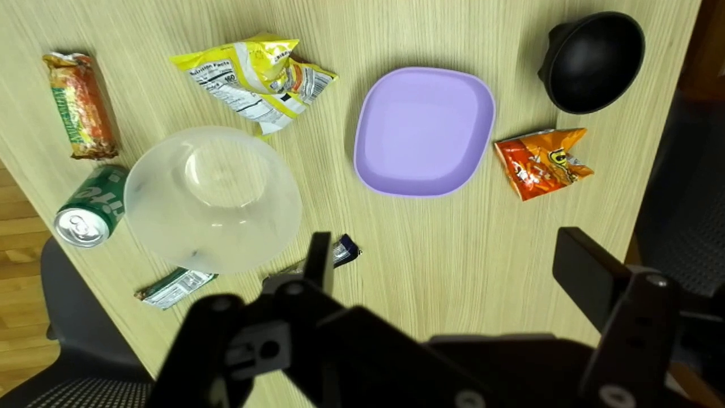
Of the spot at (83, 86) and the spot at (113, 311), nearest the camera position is the spot at (83, 86).
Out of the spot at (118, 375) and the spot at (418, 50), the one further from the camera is the spot at (118, 375).
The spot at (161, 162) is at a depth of 0.521 meters.
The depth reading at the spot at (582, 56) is 0.540 meters.
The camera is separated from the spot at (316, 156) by 0.572 meters.
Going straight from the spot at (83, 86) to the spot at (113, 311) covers 0.376 meters.
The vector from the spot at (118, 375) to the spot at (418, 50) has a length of 1.059 meters.
